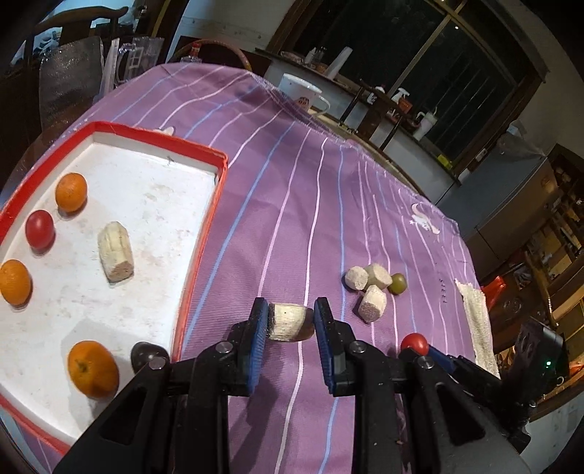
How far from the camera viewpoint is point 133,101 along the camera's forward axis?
237mm

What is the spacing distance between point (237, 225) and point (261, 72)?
5.119 ft

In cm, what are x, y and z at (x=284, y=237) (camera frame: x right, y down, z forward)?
(-0.7, -0.8, 23.6)

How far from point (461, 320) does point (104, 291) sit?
1.735ft

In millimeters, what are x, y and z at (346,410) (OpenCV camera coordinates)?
(47, 140, 148)

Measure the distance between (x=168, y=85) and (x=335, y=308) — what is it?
42.5 cm

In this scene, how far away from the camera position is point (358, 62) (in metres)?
1.131

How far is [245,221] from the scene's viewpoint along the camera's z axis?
0.730 feet

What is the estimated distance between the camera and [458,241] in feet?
1.783

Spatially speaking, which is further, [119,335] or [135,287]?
[135,287]

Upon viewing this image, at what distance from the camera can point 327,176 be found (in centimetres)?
37.6

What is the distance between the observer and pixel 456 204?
1428 mm

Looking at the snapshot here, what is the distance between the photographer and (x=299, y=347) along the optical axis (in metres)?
0.170

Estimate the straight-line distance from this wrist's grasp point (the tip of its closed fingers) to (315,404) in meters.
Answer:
0.093

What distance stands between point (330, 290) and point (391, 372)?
15.9cm

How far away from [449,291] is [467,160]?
172.7cm

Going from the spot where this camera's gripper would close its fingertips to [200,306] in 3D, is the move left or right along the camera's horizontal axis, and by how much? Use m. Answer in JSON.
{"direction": "left", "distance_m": 0.067}

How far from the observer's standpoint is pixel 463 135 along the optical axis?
1.341 m

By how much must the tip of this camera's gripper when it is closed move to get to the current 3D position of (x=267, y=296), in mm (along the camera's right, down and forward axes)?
(-20, 8, 55)

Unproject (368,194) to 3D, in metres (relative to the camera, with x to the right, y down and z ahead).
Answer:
(0.142, -0.094, 0.390)

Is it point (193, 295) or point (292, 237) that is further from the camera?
point (292, 237)

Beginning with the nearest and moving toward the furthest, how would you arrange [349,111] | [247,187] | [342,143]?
[247,187] → [342,143] → [349,111]

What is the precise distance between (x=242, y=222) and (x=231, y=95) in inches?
12.94

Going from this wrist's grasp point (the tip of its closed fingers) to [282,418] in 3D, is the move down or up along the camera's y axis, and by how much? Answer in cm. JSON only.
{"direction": "down", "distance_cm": 9.1}

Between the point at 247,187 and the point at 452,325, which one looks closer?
the point at 247,187

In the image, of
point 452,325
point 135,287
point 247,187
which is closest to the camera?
point 135,287

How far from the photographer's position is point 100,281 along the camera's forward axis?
120 millimetres
